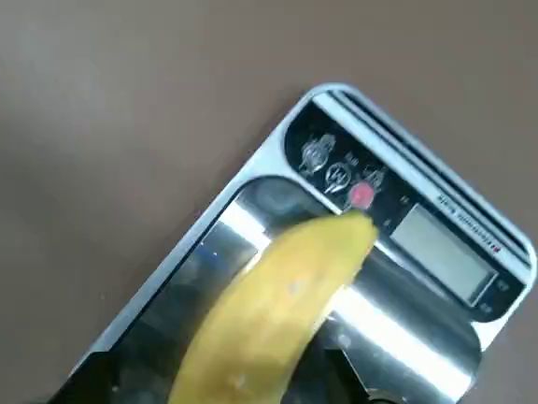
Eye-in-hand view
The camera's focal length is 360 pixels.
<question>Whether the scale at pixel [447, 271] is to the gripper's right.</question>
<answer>Yes.</answer>
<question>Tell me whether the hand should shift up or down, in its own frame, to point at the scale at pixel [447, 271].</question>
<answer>Move the gripper up.</answer>
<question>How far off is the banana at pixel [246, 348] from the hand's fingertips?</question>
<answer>I estimate 20 millimeters.</answer>
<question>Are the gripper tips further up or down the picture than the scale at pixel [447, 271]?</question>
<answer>The gripper tips are further down in the picture.</answer>
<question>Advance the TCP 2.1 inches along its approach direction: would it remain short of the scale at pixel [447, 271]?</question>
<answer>No.</answer>
